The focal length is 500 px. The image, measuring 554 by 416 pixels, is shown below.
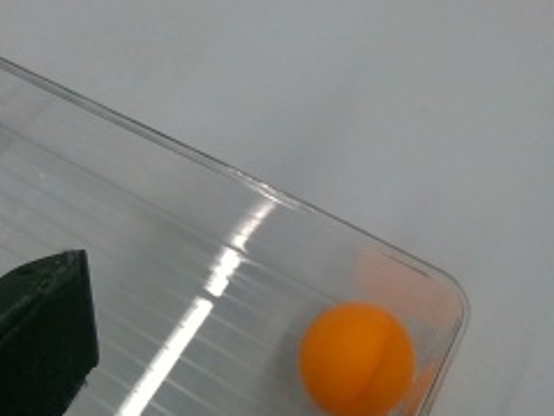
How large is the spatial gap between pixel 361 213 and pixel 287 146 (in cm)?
5.0

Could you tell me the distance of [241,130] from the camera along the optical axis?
0.254 meters

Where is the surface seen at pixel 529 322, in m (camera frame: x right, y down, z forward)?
(0.103, 0.047, 0.198)

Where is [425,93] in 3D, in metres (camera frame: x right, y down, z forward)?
(0.074, -0.057, 0.250)

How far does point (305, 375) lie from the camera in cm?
16.7

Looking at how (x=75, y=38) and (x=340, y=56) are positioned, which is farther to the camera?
(x=75, y=38)

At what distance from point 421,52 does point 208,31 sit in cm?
11.6

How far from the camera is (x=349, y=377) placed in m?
0.156

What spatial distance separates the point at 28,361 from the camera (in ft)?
0.222

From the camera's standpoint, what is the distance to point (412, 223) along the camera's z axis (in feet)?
0.728

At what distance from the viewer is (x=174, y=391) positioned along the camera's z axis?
7.97 inches

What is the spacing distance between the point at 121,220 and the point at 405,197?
133 mm

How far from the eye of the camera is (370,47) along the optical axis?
267 millimetres

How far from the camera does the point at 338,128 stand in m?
0.248

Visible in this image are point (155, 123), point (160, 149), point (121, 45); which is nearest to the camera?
point (160, 149)

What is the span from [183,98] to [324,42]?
0.263 ft

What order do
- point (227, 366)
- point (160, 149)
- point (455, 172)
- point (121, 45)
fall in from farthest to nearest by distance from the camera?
point (121, 45)
point (455, 172)
point (227, 366)
point (160, 149)

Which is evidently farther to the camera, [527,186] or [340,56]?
[340,56]

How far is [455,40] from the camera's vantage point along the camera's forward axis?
10.30 inches

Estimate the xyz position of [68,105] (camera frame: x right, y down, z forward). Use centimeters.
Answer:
(-7.5, -3.7, 18.5)

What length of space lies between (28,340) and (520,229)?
20.3cm

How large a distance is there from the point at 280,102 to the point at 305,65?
26mm

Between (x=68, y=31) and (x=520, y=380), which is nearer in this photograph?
(x=520, y=380)
